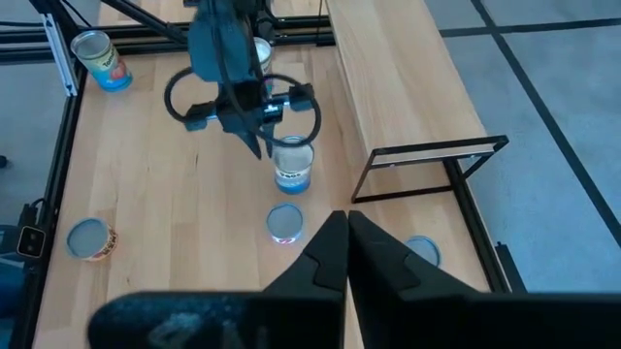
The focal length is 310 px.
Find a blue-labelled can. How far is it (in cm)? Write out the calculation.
Pixel: (95, 52)
Endpoints: (89, 71), (116, 50)
Size in the image = √((116 − 89)² + (71 − 50)²) = 34 px
True size ≈ 6.5 cm
Depth = focal length × true size / size in the image = 310 × 6.5 / 34 = 59.3 cm
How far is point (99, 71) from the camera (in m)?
0.605
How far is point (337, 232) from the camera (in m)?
0.084
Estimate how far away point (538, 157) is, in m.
1.639
